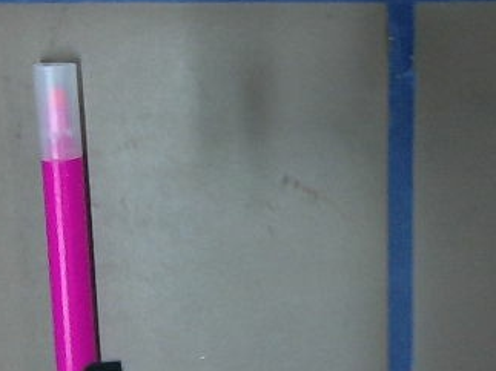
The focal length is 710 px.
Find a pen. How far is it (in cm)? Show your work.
Location: (57, 91)
Opposite edges: (47, 231), (88, 228)
Apparent span = sqrt((88 - 47)**2 + (231 - 228)**2) = 41 px
Real span ~ 1.5 cm
Depth = focal length * real span / apparent span = 710 * 1.5 / 41 = 26.0 cm
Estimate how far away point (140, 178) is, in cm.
27.7
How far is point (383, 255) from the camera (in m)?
0.277
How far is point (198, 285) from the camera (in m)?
0.282
